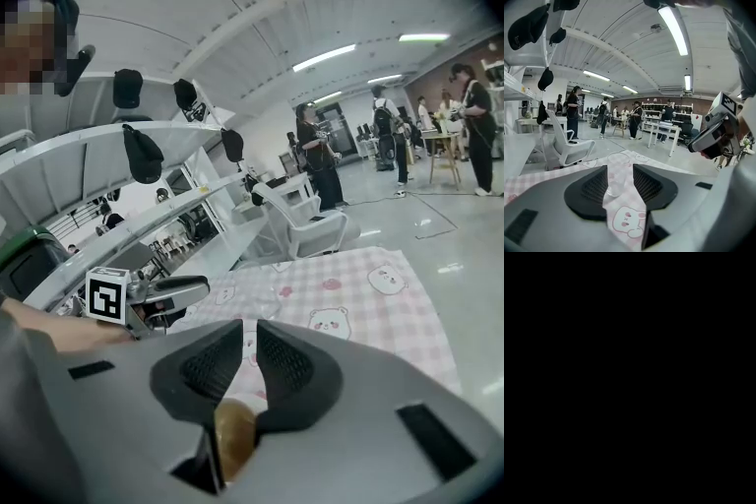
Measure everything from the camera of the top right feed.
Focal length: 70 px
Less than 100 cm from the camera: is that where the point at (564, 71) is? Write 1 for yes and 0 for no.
0
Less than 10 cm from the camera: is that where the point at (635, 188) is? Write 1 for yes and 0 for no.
0
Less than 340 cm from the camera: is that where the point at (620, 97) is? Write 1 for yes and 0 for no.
0
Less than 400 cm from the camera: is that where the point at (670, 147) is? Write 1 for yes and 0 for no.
1
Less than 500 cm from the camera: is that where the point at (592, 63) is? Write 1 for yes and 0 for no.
1
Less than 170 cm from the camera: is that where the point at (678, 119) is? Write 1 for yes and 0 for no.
0
